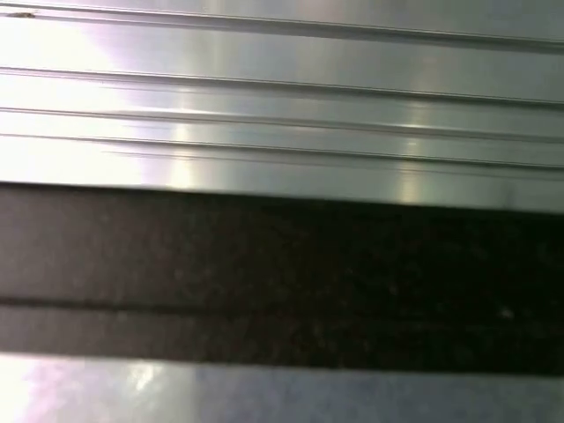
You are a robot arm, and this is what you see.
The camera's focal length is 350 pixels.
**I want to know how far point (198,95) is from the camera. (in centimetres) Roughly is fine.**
approx. 21 cm

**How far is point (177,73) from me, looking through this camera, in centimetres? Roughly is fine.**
approx. 21 cm

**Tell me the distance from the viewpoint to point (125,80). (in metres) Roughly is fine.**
approx. 0.21 m

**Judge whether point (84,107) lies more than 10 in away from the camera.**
no

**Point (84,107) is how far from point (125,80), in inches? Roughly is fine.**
approx. 1 in

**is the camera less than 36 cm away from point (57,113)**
yes

